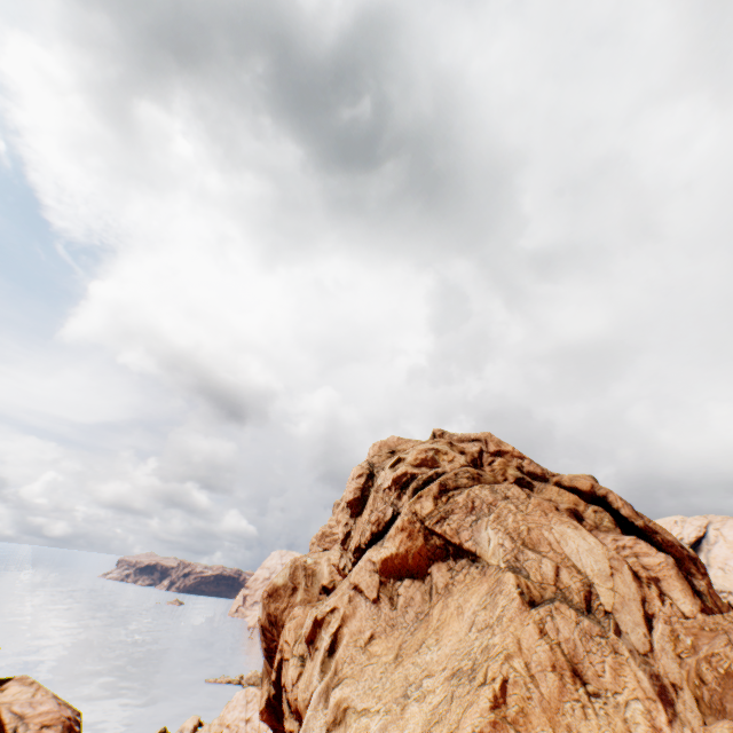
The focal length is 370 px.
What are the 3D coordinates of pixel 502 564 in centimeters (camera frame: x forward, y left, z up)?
(2216, -820, -1194)

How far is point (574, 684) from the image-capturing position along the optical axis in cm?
1669

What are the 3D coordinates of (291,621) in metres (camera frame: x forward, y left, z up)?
(26.39, 5.40, -18.35)

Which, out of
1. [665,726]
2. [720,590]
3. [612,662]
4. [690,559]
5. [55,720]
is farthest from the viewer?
[720,590]

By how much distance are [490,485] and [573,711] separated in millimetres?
13181

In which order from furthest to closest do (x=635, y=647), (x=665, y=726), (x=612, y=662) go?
(x=635, y=647)
(x=612, y=662)
(x=665, y=726)

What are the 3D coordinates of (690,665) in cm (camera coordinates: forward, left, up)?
(1841, -1625, -1504)

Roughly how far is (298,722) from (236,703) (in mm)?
33418

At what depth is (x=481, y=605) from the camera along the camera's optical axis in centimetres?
2002

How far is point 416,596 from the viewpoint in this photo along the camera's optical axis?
73.7ft

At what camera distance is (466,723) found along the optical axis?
597 inches

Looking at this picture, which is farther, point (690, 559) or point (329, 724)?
point (690, 559)

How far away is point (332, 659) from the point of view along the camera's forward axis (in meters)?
20.5

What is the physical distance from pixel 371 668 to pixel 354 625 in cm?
248

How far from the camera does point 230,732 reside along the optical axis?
4353cm

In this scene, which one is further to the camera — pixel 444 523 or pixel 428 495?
pixel 428 495

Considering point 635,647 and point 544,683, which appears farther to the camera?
point 635,647

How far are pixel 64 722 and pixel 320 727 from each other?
18534mm

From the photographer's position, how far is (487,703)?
15703 millimetres

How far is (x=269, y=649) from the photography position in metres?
37.7

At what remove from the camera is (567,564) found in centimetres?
2239

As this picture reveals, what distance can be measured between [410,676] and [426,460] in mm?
13960

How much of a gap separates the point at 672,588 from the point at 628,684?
32.5 ft
